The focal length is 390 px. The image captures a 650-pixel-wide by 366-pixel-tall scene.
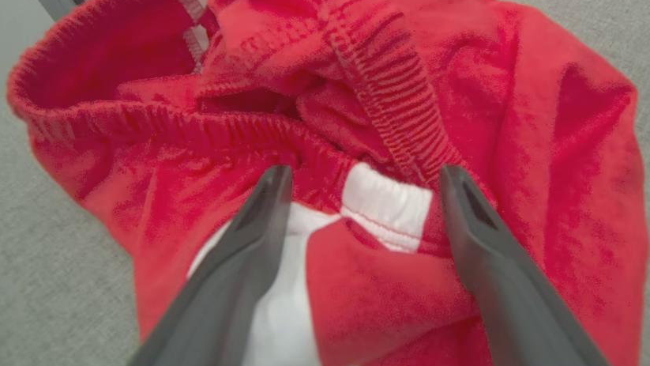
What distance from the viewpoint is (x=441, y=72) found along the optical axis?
0.359 ft

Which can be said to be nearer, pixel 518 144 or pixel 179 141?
pixel 518 144

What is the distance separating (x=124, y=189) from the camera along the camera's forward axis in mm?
146

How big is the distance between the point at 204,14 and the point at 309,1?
0.057 meters

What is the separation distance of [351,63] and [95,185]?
0.109 metres

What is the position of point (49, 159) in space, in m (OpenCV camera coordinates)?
(-0.095, -0.009, 0.146)

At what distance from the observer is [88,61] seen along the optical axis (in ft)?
0.507

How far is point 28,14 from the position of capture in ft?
1.513

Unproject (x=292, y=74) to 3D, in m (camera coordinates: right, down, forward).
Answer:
(-0.008, -0.030, 0.107)

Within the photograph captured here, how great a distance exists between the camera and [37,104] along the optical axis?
14.4cm

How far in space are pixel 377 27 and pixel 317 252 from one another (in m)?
0.057

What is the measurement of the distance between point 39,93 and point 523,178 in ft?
0.531

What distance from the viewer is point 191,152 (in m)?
0.141

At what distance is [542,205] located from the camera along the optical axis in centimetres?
9.3

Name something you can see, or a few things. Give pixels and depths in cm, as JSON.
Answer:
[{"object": "garment", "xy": [473, 83], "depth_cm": 10.7}]

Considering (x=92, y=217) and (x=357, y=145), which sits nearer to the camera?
(x=357, y=145)

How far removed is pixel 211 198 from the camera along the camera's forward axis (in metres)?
0.132

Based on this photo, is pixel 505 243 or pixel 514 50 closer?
pixel 505 243
